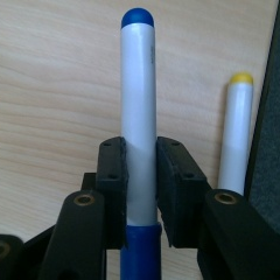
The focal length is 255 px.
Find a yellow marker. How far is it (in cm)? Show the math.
Position in the image: (236, 134)
Endpoints: (223, 131), (248, 134)
Size in the image = √((248 - 223)² + (134 - 131)²) = 25 px
Physical size ≈ 1.5 cm
Depth = focal length · physical size / size in the image = 255 · 1.5 / 25 = 15.3 cm
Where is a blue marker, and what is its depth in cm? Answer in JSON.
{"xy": [138, 105], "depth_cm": 10.0}
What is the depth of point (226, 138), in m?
0.155
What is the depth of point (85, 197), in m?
0.072
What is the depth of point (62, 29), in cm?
18.7
